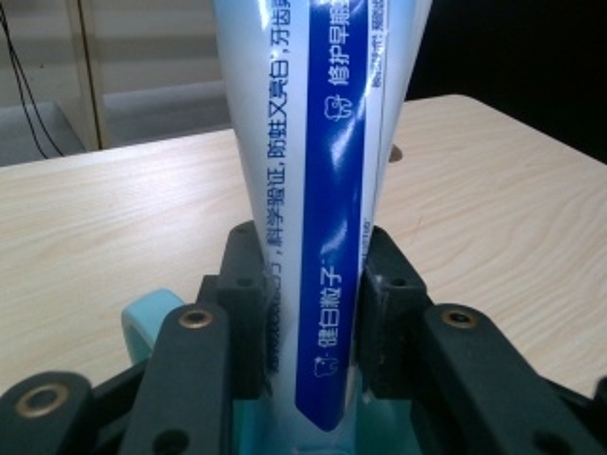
viewer distance to the point at (x=285, y=353) = 8.6 centimeters
closest between the point at (x=181, y=311) and the point at (x=35, y=194) = the point at (x=181, y=311)
nearer to lens (the point at (x=494, y=196) / the point at (x=173, y=268)) = the point at (x=173, y=268)
lens-to-point at (x=602, y=289) distance = 32.9 centimeters
